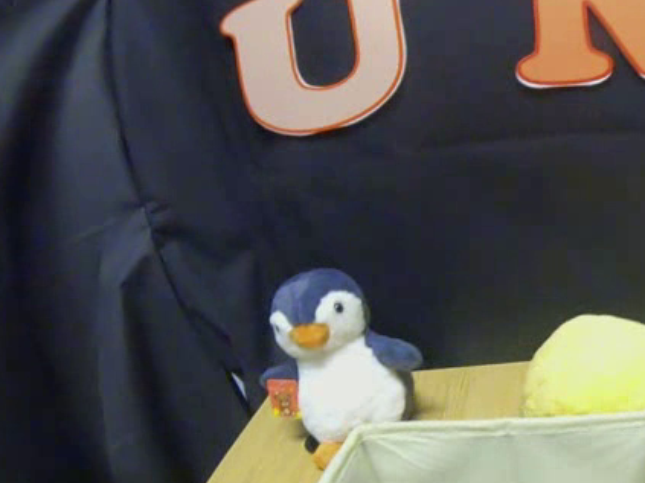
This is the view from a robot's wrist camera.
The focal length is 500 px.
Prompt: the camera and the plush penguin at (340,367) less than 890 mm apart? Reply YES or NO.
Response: YES

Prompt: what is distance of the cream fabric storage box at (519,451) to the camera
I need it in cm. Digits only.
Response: 24.6

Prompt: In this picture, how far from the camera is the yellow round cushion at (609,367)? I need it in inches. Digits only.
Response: 12.9

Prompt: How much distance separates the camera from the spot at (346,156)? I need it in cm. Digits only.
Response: 72.4

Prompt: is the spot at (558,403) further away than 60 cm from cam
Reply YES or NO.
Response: NO

